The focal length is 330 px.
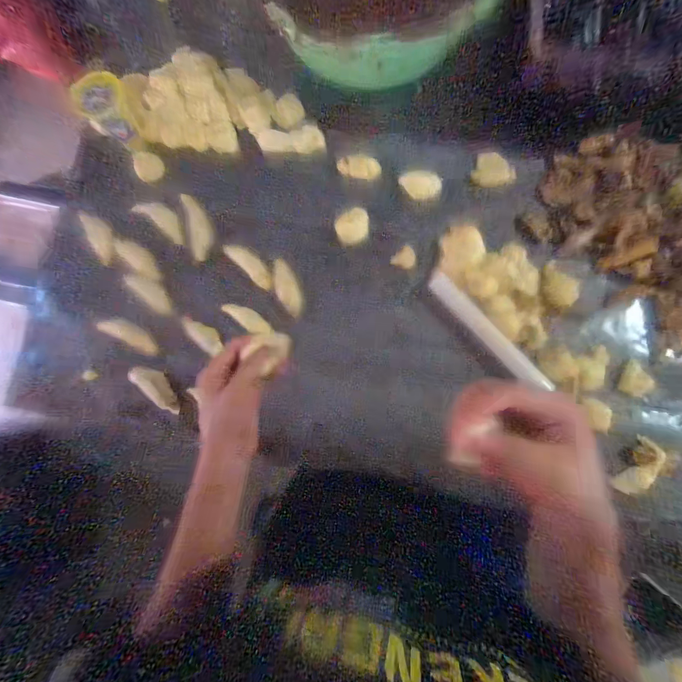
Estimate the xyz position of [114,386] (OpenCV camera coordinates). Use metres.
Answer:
(-0.391, 0.079, 0.576)

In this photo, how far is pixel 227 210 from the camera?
0.513 metres

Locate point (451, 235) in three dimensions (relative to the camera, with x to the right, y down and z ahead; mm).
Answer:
(162, -155, 487)

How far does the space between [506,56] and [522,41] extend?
0.026 meters

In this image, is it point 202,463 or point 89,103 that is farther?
point 89,103

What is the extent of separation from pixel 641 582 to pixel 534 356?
17.85 inches

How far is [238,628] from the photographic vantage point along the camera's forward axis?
0.327 metres

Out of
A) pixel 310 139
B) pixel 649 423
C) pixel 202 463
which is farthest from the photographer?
pixel 310 139

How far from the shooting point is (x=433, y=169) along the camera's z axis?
0.503m

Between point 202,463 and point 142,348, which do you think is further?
point 142,348

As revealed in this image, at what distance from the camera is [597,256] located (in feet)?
1.463

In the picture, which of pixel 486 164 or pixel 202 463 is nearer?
pixel 202 463

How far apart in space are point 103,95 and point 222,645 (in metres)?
0.686

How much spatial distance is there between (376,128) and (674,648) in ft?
3.000

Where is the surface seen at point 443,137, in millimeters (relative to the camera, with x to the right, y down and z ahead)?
(151, -302, 493)

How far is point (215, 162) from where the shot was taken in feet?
1.707

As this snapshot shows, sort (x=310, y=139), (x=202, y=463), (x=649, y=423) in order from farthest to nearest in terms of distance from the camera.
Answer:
(x=310, y=139), (x=649, y=423), (x=202, y=463)

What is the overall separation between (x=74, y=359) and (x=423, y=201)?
2.024 feet

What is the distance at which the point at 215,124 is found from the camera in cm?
52.2

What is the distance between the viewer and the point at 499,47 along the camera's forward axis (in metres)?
0.438

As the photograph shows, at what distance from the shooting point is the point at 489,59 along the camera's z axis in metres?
0.443

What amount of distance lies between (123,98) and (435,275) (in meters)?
0.523

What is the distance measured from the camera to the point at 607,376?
443 mm
